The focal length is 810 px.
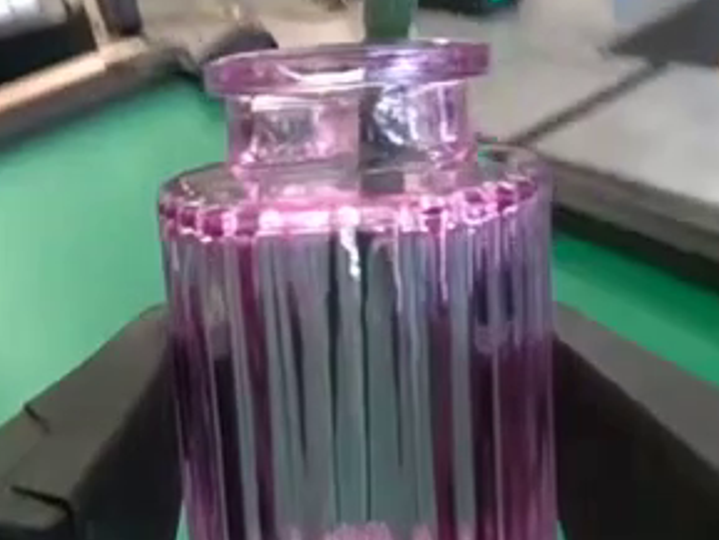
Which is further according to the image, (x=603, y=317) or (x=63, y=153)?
(x=63, y=153)

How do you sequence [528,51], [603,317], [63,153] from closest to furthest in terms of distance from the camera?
1. [603,317]
2. [63,153]
3. [528,51]

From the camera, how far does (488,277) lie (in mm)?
83

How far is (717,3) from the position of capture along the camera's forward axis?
2.896 m

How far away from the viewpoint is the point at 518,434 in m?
0.090

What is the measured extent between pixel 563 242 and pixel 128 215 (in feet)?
0.847

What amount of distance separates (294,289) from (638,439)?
3.5 cm

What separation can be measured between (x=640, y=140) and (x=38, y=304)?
2.032m

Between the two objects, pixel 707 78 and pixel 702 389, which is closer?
pixel 702 389

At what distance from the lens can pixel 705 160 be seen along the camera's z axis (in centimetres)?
205.0

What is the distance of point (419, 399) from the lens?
0.273 feet

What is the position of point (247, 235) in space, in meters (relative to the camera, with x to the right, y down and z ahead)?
(-0.011, -0.004, 0.079)

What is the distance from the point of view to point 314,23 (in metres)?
3.524

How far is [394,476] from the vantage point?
85 mm

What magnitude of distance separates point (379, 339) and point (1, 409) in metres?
0.314

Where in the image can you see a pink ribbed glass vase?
(359, 337)

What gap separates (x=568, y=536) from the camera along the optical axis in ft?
0.317

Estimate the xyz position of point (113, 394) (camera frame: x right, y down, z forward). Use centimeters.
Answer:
(-2.3, 1.2, 7.6)
